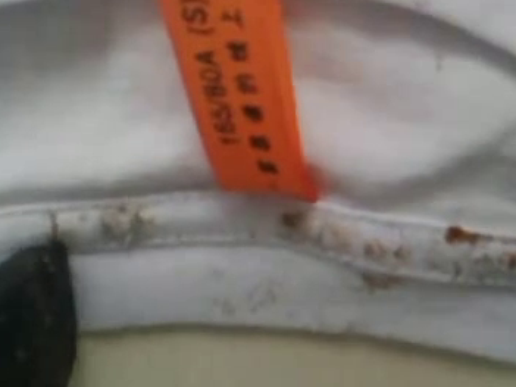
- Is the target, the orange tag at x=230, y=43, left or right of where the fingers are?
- From what I can see, left.
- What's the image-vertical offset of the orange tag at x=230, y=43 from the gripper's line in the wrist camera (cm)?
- About 4.5 centimetres up.
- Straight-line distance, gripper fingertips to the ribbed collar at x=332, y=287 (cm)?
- About 0.3 centimetres straight-line.
